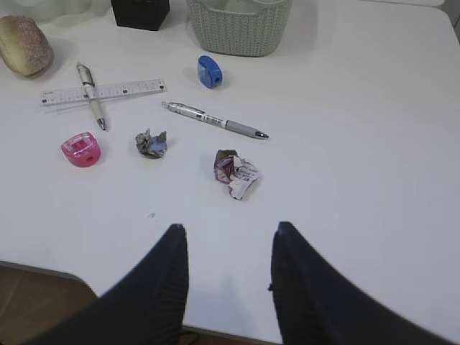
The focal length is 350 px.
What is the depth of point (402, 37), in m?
0.577
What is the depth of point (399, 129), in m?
0.452
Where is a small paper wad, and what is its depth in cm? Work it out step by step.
Position in the image: (233, 172)
Edge pixels: (216, 159), (249, 186)
Size in pixels = √((249 - 216)² + (186 - 159)²) = 43 px
Actual size ≈ 4.8 cm
Depth = focal length · actual size / size in pixels = 350 · 4.8 / 43 = 39.1 cm
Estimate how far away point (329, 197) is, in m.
0.388
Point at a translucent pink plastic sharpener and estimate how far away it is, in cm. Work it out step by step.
Position in the image: (82, 150)
Edge pixels: (74, 137), (89, 165)
Size in pixels = √((89 - 74)² + (165 - 137)²) = 32 px
Actual size ≈ 3.9 cm
Depth = focal length · actual size / size in pixels = 350 · 3.9 / 32 = 42.7 cm
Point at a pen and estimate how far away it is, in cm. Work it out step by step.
Position in the image: (180, 108)
Edge pixels: (161, 102), (267, 137)
Size in pixels = √((267 - 161)² + (137 - 102)²) = 112 px
Actual size ≈ 15.2 cm
Depth = focal length · actual size / size in pixels = 350 · 15.2 / 112 = 47.5 cm
